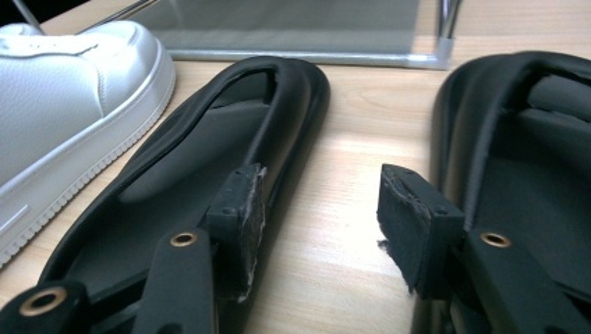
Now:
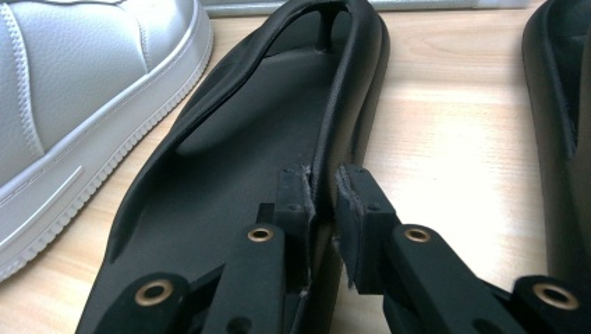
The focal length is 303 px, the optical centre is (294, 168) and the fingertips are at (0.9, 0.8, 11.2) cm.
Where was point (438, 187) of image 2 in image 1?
[349, 232]
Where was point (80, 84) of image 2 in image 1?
[32, 129]
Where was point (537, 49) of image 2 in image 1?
[440, 111]
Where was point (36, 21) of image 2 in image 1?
out of view
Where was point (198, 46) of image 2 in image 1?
[158, 91]
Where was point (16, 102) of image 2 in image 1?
out of view
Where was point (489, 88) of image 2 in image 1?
[406, 142]
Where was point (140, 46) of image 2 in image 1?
[97, 93]
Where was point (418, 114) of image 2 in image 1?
[344, 164]
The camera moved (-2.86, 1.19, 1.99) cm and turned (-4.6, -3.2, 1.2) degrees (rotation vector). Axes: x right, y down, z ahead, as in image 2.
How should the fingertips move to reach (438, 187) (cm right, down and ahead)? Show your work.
Match in image 1: (349, 232)
Lens distortion: small
Without the rotation = (349, 232) rotated by (4.6, 3.2, -1.2) degrees = (367, 206)
Disparity in x = 367 - 438 = -71 px
Pixels from centre = 367 - 294 = 73 px
Depth = (focal length × move right - pixels from centre × move ahead) / disparity = (303 × (-2.86) - 73 × 1.99) / (-71) = (-866.58 - 145.27) / (-71) = -1011.85 / (-71) = 14.3 cm
Right of the camera = (x - centre x) × depth / focal length = (438 - 294) × 14.3 / 303 = 6.8 cm
Down from the camera = (y - centre y) × depth / focal length = (187 - 168) × 14.3 / 303 = 0.9 cm
From the fingertips = (right, down, depth) - fingertips = (6.8, 0.9, 14.3) - (0.9, 0.8, 11.2) = (5.9, 0.1, 3.1) cm
Between the fingers? no
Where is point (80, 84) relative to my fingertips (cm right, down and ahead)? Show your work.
Match in image 1: (32, 129)
Lens distortion: small, but the parallax is too slight for a reliable depth
Depth ≈ 16.3 cm
Right of the camera = (x - centre x) × depth / focal length = (80 - 294) × 16.3 / 303 = -11.5 cm
Down from the camera = (y - centre y) × depth / focal length = (84 - 168) × 16.3 / 303 = -4.5 cm
From the fingertips = (right, down, depth) - fingertips = (-11.5, -4.5, 16.3) - (0.9, 0.8, 11.2) = (-12.4, -5.3, 5.1) cm
Between the fingers? no
